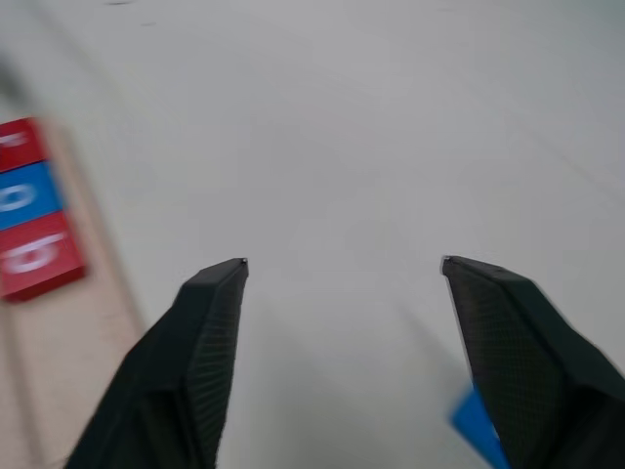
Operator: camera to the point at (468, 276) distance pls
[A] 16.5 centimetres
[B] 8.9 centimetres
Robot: B
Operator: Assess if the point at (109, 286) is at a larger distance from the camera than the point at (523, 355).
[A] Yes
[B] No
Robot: A
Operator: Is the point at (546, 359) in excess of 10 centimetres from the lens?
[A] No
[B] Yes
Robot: A
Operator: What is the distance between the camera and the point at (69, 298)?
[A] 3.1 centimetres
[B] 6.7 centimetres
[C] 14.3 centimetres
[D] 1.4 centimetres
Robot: C
